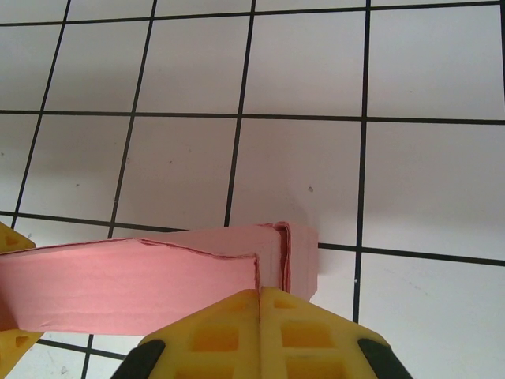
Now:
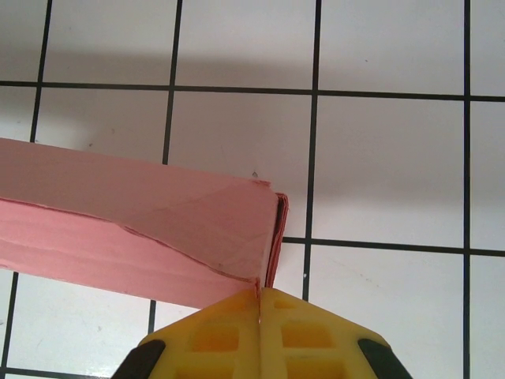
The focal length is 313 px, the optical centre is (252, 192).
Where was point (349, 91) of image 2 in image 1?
[395, 118]
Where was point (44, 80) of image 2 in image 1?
[137, 110]
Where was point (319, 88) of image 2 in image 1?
[368, 115]
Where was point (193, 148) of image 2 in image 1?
[257, 166]
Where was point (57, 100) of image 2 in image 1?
[145, 126]
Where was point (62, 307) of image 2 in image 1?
hidden
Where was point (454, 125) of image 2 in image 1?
[498, 147]
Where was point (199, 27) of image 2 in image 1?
[263, 67]
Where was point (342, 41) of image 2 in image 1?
[388, 75]
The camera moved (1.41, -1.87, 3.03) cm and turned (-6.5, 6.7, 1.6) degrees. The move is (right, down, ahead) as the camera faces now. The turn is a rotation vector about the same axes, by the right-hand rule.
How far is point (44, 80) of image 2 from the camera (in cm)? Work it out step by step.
In image 1: (137, 110)
Lens distortion: small
Corrected for the turn = (137, 110) rotated by (6.5, -6.7, -1.6) degrees = (85, 69)
Parallax in x = 85 - 44 = 41 px
Pixels from centre = 85 - 252 = -167 px
Depth = (focal length * move right - pixels from centre * move ahead) / parallax = (313 * 1.41 - (-167) * 3.03) / 41 = (441.33 - (-506.01)) / 41 = 947.34 / 41 = 23.1 cm
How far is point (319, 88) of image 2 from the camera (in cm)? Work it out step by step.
In image 1: (368, 115)
Lens distortion: small
Corrected for the turn = (368, 115) rotated by (6.5, -6.7, -1.6) degrees = (329, 77)
Parallax in y = 77 - 88 = -11 px
Pixels from centre = 77 - 192 = -115 px
Depth = (focal length * move down - pixels from centre * move ahead) / parallax = (313 * (-1.87) - (-115) * 3.03) / (-11) = (-585.31 - (-348.45)) / (-11) = -236.86 / (-11) = 21.5 cm
